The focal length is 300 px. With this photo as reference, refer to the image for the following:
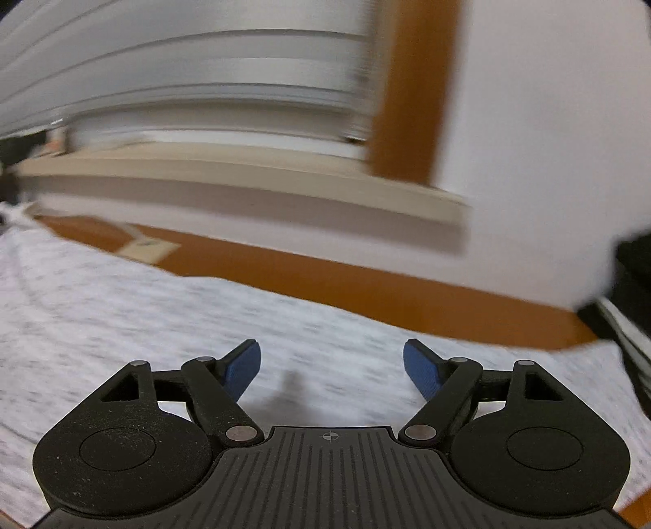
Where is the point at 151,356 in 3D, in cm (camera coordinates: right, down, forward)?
(-12.4, 5.7, 18.5)

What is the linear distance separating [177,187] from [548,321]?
52.8cm

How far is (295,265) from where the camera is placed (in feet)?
1.174

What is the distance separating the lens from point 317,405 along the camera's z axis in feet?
0.604

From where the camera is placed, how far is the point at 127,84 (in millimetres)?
353

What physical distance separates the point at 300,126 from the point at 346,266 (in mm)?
213

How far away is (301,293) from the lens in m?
0.312

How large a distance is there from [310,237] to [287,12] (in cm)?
31.7

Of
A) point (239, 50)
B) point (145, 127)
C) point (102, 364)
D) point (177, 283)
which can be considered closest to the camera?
point (102, 364)

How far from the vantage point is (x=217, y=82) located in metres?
0.353

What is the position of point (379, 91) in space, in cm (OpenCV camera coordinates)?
(5.3, -19.2, 27.8)

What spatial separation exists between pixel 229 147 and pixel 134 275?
219mm

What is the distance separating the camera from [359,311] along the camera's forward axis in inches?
11.74

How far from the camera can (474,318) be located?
12.40 inches

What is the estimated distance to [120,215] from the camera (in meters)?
0.391

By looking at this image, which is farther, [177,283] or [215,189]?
[215,189]

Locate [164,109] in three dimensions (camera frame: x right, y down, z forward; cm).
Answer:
(-26.1, -26.6, 38.9)

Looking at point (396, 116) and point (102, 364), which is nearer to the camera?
point (102, 364)

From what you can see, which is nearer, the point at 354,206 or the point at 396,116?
the point at 396,116

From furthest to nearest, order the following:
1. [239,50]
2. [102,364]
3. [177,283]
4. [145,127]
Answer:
[145,127], [239,50], [177,283], [102,364]

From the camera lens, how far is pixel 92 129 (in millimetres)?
404

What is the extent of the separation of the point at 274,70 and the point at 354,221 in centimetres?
23.5

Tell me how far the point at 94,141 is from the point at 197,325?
1.572ft
